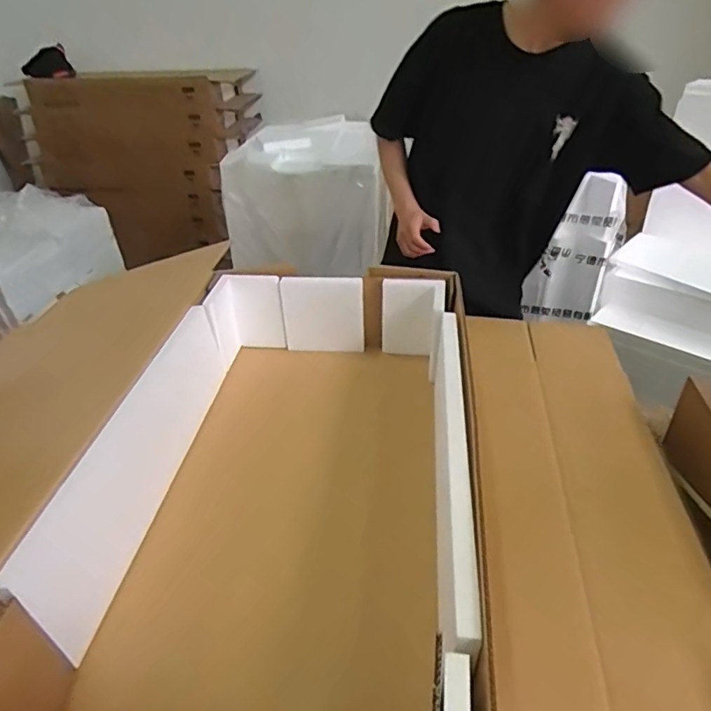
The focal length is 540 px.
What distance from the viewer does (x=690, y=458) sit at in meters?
0.926

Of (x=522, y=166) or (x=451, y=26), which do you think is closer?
(x=451, y=26)

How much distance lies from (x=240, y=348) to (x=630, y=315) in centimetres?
134.8

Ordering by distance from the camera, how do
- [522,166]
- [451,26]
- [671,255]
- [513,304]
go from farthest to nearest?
[671,255], [513,304], [522,166], [451,26]

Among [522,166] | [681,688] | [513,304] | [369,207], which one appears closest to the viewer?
[681,688]

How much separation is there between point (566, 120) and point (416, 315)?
0.489 m

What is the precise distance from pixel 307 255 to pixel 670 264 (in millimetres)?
1373

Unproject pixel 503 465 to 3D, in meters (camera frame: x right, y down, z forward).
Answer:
(0.235, 0.175, 0.862)

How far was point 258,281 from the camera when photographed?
1.080 m

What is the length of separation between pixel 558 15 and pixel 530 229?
426mm

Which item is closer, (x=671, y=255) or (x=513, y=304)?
(x=513, y=304)

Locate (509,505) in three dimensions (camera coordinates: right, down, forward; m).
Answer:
(0.227, 0.221, 0.802)

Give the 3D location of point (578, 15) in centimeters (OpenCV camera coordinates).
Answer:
(39.7, -60.4, 96.8)

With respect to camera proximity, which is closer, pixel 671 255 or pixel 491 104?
pixel 491 104

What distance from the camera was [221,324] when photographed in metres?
1.056

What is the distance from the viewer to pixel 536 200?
1.206 m

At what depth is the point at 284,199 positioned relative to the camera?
5.691 ft

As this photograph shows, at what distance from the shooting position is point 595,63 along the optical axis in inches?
39.77

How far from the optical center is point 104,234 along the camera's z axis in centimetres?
211.3

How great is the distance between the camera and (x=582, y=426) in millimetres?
972

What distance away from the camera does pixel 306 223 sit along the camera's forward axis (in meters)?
1.780

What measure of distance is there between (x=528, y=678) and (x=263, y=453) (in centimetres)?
41.6

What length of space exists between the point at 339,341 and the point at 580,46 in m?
0.714
